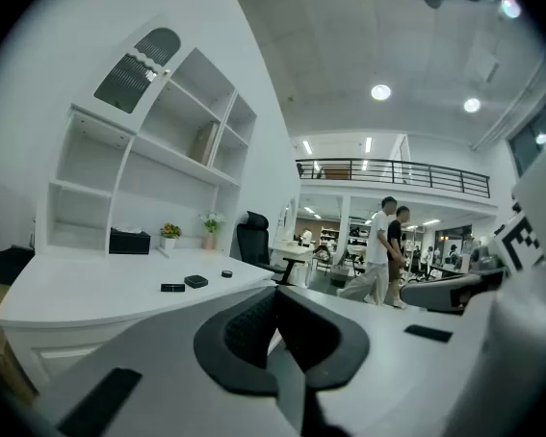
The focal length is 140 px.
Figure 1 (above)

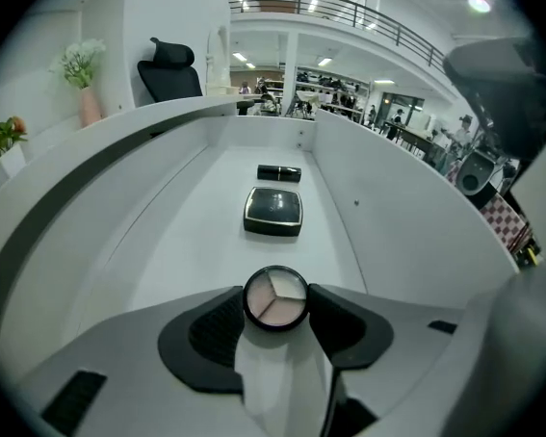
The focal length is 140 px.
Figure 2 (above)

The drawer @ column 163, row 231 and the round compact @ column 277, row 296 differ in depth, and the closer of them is the round compact.
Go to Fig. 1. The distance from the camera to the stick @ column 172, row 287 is 0.36 m.
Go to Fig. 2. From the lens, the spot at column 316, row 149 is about 0.31 m away.
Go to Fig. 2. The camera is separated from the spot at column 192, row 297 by 0.07 m.
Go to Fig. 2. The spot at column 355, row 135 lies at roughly 0.15 m from the camera.
